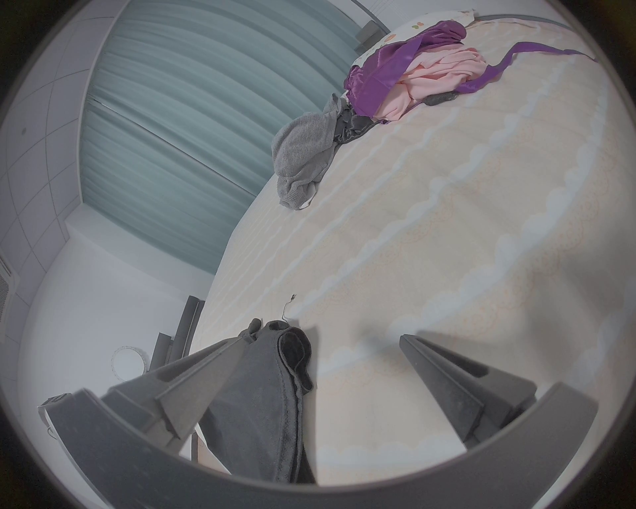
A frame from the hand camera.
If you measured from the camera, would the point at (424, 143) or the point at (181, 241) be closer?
The point at (424, 143)

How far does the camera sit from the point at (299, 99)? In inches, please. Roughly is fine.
Approximately 40in

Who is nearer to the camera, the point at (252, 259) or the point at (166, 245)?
The point at (252, 259)

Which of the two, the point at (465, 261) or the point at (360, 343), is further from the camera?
The point at (360, 343)

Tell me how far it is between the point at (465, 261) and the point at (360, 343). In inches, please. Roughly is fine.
Approximately 4in

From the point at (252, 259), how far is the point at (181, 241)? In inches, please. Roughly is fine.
Approximately 87in

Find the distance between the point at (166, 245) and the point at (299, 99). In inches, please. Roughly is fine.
Approximately 96in

